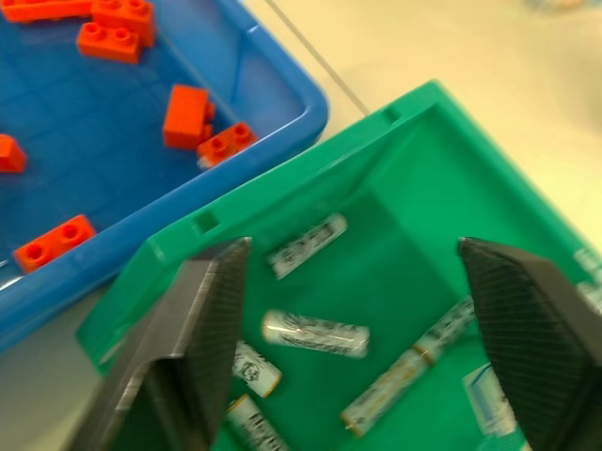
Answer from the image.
Is the camera closer to point column 206, row 417 than to the slim silver-grey metal batteries at column 315, row 332? Return a boolean. True
how far away is point column 271, row 252 from the camera in this shot
In cm, please. 20.4 cm.
Nearer to camera: point column 47, row 49, or point column 324, row 335? Point column 324, row 335.
For this image, determine the depth of point column 329, row 155. In cm, please. 14.4 cm.
Say whether point column 415, row 371 is located less than 10 cm from the camera that shot this. Return a boolean. False
How long would a straight line from point column 206, row 417 to the slim silver-grey metal batteries at column 315, row 332 be in cm? 13.3 cm.
What distance separates point column 281, row 382 from the camera in cm? 18.8 cm.
Between point column 47, row 49 and point column 415, row 371, what's the distance in cm? 29.1 cm.
